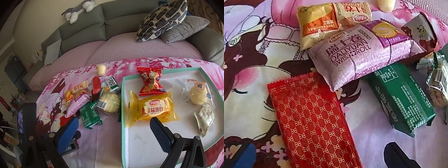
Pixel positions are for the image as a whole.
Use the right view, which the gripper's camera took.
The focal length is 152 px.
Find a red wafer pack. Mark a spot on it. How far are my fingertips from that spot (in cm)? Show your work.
Where the fingertips would meet: at (318, 139), depth ≈ 13.1 cm
Red wafer pack: at (317, 135), depth ≈ 12.4 cm
Ahead = object depth − fingertip depth = 12.4 − 13.1 = -0.7 cm
Right of the fingertips ≈ -0.1 cm
Down from the fingertips ≈ -0.6 cm
Distance = √(ahead² + right² + down²) = √((-0.7)² + (-0.1)² + (-0.6)²) = 0.9 cm
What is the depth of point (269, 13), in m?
0.18
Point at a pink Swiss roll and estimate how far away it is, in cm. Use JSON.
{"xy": [359, 53], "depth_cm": 11.5}
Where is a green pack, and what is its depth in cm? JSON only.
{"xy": [401, 95], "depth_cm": 12.2}
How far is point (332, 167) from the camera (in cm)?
11.4
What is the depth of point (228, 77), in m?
0.15
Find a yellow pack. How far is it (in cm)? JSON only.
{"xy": [319, 24], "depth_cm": 14.5}
